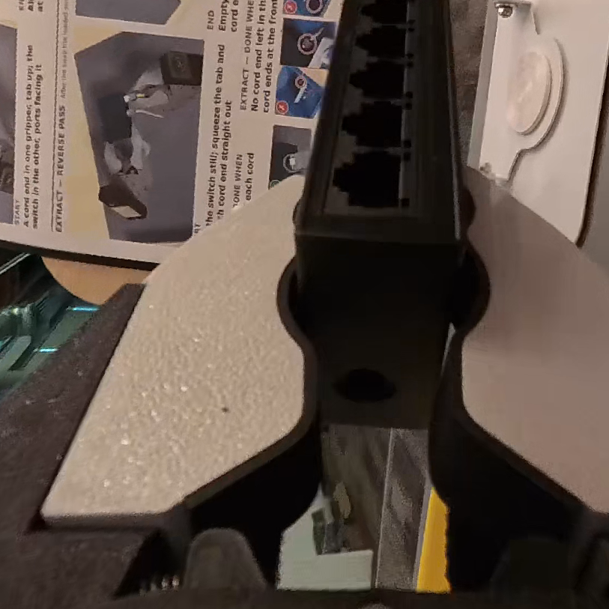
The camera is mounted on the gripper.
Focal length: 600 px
Given the board @ (x=101, y=0) and the black ethernet switch @ (x=385, y=124), return the one farther from the camera.
the board
Less than 40 cm from the camera: is that where the spot at pixel (x=279, y=31) is? True or false?
true
Could you estimate how much farther the spot at pixel (x=334, y=436) is from the camera than the spot at pixel (x=211, y=522)?
463.8 cm
I want to know how far the spot at pixel (x=449, y=156) is from the camera.
9.0 cm
Tell me how far into the scene the spot at pixel (x=405, y=94) sits, measured from the camera.
10.2 cm
Distance from camera: which is greater, the spot at pixel (x=411, y=57) or the spot at pixel (x=567, y=604)?
the spot at pixel (x=411, y=57)
Let me check the distance from the board @ (x=101, y=0) to the spot at pixel (x=567, y=604).
39.2 cm
